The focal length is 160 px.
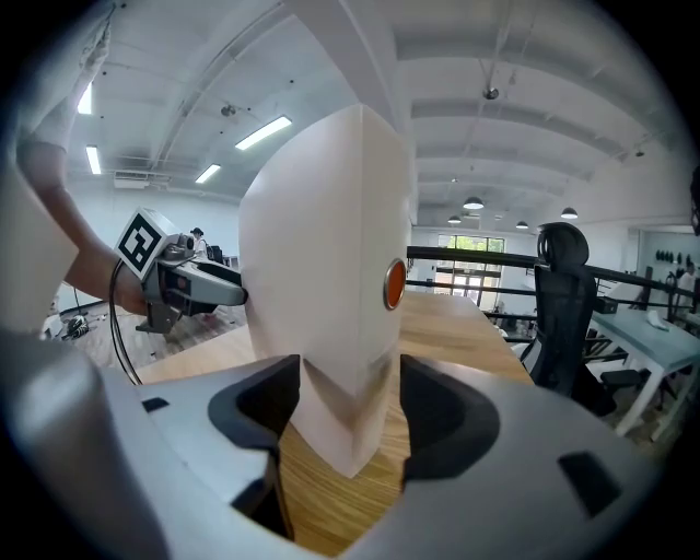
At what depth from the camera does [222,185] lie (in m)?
4.08

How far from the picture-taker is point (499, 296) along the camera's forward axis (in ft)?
18.69

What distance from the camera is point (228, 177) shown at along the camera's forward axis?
4.16 meters

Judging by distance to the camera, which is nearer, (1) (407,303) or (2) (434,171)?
(1) (407,303)

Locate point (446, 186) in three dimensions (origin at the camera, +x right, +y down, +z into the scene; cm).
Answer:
(346.8, -318.5, 492.0)

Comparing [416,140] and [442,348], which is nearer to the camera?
[442,348]

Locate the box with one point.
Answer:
(318, 286)

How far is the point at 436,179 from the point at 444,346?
6.07 meters

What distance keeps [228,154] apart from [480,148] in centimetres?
649.0

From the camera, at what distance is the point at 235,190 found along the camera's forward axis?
445.4cm

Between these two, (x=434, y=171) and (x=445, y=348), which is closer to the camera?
(x=445, y=348)

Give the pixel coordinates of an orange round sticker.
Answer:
[393, 283]

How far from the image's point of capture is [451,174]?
4205 mm

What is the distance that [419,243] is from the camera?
701.0cm

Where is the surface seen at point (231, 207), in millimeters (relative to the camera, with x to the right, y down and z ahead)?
(-3996, -2345, 4664)

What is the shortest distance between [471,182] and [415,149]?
8.623ft

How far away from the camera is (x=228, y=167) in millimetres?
3804

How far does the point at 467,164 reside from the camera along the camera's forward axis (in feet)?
11.45

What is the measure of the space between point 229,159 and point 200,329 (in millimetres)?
4556
